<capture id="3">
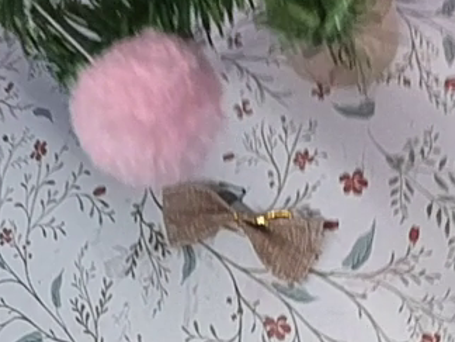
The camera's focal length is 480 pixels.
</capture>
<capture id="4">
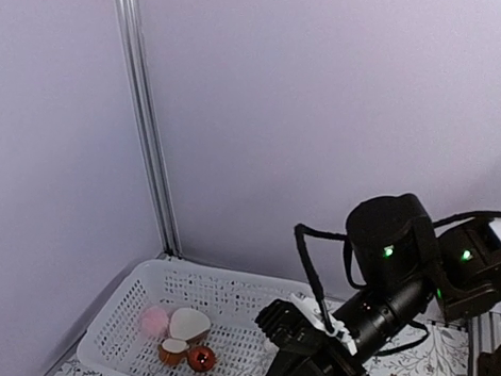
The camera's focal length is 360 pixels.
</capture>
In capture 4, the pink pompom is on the left.
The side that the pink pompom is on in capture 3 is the left.
